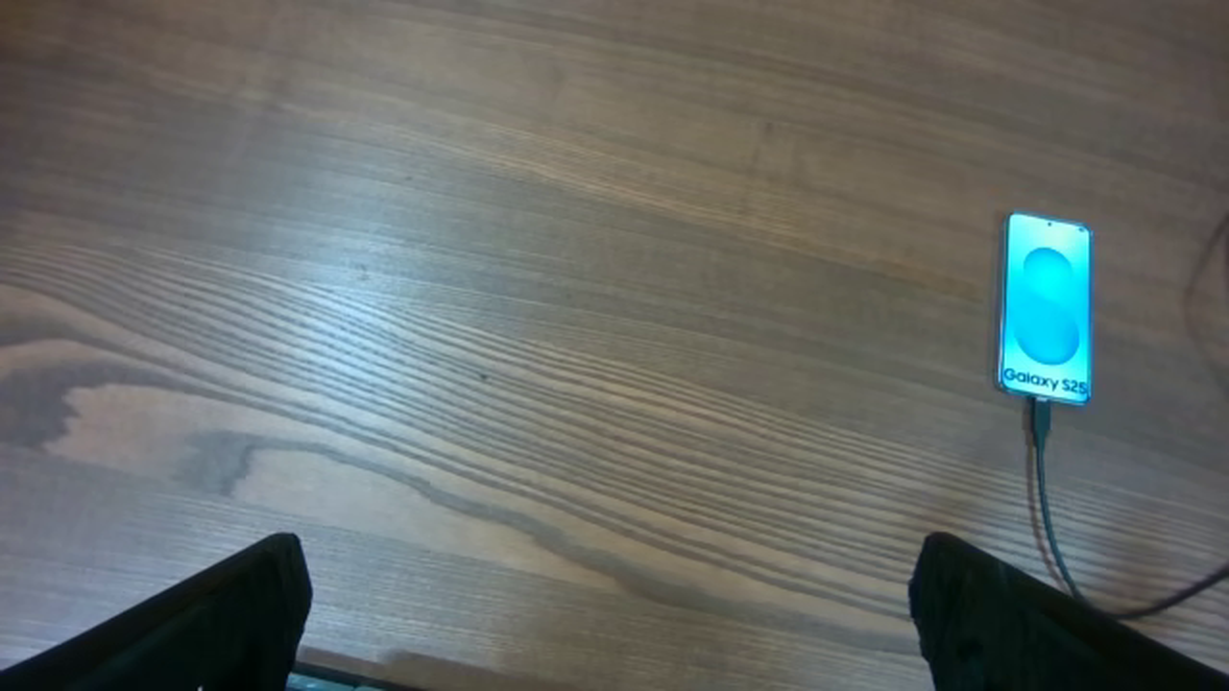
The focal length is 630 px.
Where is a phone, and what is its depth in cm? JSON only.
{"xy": [1047, 242], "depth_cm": 48.6}
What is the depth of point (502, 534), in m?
0.413
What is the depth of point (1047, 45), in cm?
52.8
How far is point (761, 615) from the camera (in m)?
0.414
